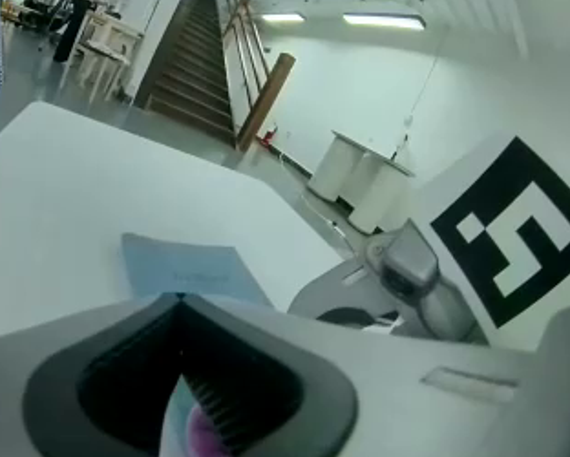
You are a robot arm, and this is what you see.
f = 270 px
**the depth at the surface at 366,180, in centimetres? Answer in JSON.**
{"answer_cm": 314.9}

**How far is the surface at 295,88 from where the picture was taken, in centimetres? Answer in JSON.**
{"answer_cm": 380.4}

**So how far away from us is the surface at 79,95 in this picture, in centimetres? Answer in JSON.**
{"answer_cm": 158.9}

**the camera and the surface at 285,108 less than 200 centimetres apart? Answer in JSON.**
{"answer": false}

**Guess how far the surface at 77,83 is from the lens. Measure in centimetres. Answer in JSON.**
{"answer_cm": 176.2}

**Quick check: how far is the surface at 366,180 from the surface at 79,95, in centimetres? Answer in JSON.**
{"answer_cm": 298.0}

